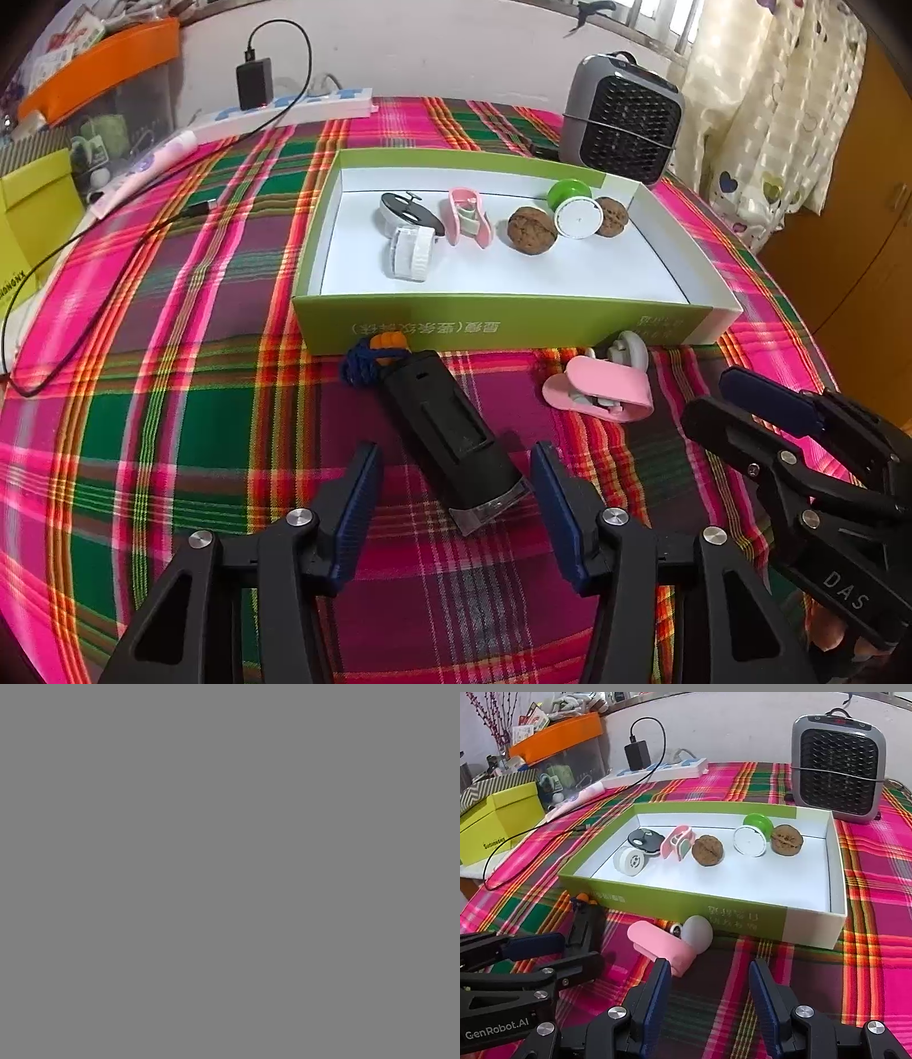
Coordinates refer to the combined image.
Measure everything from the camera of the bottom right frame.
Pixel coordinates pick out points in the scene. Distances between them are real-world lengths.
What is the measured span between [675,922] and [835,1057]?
0.150 m

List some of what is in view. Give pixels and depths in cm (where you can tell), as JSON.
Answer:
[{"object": "green box", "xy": [669, 900], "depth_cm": 17.0}, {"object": "yellow-green box", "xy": [497, 820]}, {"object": "charger", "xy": [637, 755], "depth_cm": 50.1}, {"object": "grey fan heater", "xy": [839, 765], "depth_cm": 22.0}, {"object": "pink-and-white clip", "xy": [665, 945], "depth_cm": 14.8}, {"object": "orange bin", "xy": [557, 735], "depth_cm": 48.0}]

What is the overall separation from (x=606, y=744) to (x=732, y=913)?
28.82 inches

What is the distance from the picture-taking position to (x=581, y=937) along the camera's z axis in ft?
0.569

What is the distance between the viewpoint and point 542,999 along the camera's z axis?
87mm

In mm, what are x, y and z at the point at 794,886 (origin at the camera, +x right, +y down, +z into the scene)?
(90, 8, 191)

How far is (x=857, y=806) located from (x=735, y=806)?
0.147m

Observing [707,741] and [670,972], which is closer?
[670,972]

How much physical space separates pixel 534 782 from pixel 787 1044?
648mm

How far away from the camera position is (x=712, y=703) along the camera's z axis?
50.9 cm

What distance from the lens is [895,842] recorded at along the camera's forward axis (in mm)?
216

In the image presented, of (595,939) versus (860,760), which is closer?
(595,939)

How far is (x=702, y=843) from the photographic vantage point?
0.734ft

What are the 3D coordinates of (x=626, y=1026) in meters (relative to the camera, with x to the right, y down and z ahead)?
(-0.022, 0.051, 0.071)

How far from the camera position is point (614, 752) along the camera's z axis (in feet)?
2.231

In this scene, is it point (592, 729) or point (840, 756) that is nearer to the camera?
point (840, 756)

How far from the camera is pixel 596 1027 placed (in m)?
0.066

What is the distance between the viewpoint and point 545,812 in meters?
0.556
